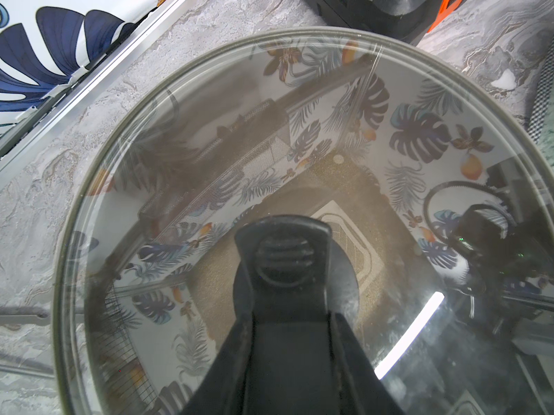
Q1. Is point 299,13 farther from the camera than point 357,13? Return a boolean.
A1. true

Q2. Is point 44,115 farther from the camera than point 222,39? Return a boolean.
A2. true

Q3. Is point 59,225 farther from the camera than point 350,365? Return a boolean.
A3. true

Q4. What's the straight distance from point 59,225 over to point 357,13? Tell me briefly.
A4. That's roughly 38.9 centimeters.

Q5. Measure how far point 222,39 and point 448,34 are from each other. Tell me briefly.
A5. ~24.5 centimeters

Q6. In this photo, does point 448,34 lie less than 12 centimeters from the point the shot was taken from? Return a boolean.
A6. false

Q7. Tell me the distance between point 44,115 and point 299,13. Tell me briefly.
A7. Straight line: 36.5 centimeters.

